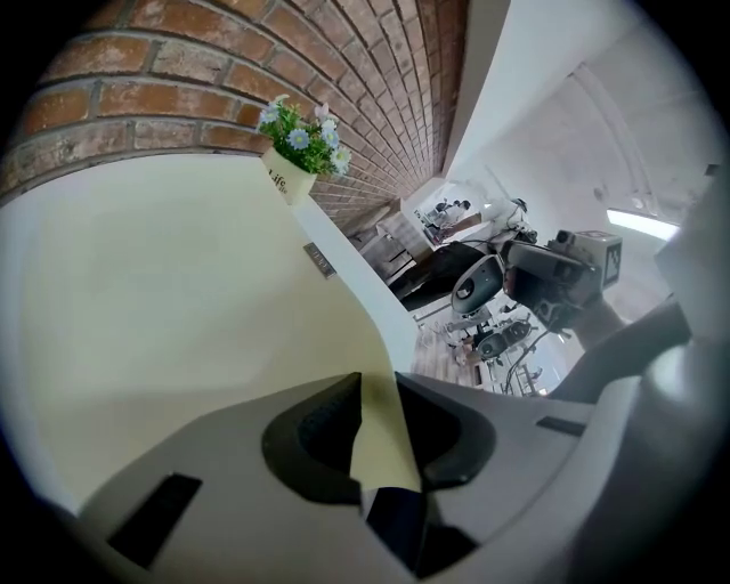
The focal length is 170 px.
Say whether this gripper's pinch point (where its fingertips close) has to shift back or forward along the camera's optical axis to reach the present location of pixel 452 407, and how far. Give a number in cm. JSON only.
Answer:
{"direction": "back", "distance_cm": 5.3}

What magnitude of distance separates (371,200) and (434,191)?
5.607 feet

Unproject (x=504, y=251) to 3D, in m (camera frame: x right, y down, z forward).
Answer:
(0.160, -0.047, 0.169)

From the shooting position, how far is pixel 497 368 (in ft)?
7.501

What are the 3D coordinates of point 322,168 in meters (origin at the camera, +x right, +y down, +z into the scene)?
(-0.086, -0.229, 0.272)

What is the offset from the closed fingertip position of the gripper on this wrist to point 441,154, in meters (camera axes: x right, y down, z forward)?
(0.770, -1.516, 1.351)

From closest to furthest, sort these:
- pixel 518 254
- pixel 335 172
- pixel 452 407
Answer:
pixel 452 407 < pixel 518 254 < pixel 335 172

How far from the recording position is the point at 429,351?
207.0 centimetres

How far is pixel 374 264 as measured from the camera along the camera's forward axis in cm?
226.7

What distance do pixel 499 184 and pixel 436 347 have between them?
2.894 meters

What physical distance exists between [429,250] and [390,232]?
37.0 centimetres

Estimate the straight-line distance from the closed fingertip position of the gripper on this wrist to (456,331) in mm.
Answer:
3396

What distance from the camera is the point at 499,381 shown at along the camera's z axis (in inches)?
84.13

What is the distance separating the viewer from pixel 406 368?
33.0 centimetres

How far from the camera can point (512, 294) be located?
208 mm

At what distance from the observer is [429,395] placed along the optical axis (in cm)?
7.2

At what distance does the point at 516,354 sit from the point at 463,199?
287.3 cm

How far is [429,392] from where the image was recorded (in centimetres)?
7.3

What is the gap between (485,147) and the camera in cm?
186.7

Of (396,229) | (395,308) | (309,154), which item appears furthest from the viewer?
(396,229)

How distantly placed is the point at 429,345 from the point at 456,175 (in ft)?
9.037

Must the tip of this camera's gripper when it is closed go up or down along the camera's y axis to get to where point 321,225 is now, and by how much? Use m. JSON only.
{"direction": "up", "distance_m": 0.205}

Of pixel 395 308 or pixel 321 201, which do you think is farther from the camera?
pixel 321 201

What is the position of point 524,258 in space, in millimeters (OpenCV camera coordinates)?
(173, -37, 151)

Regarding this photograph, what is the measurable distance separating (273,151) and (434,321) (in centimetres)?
276.2

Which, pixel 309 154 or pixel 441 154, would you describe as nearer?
pixel 309 154
